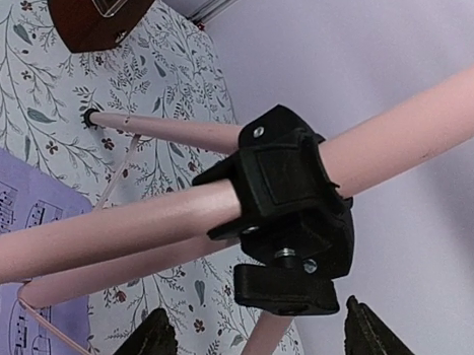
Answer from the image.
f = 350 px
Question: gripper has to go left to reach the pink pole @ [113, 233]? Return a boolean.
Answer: True

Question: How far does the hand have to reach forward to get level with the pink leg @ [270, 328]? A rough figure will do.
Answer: Roughly 0.03 metres.

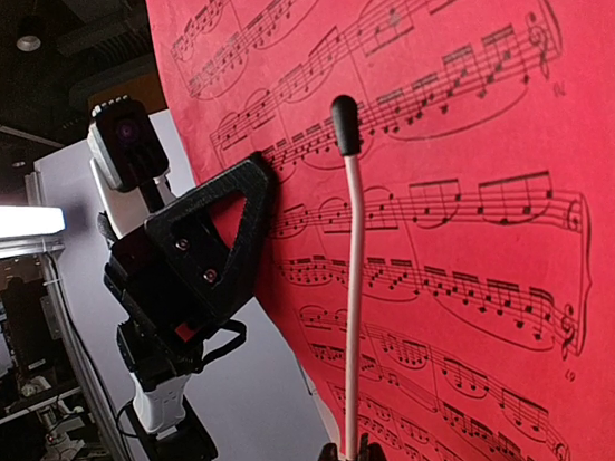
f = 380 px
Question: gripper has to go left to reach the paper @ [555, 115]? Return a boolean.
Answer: False

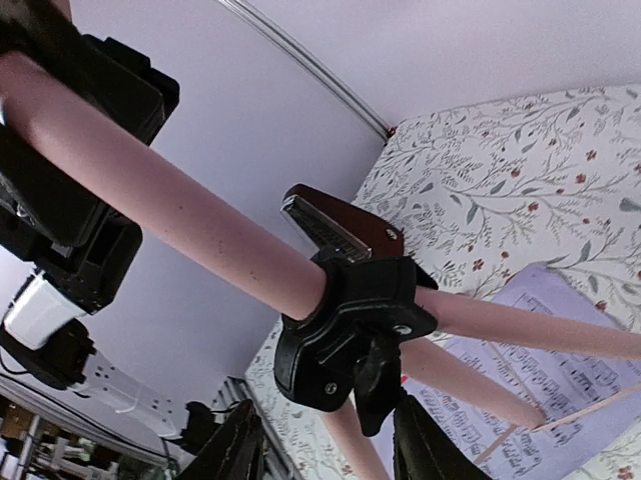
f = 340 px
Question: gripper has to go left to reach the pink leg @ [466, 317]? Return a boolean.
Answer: False

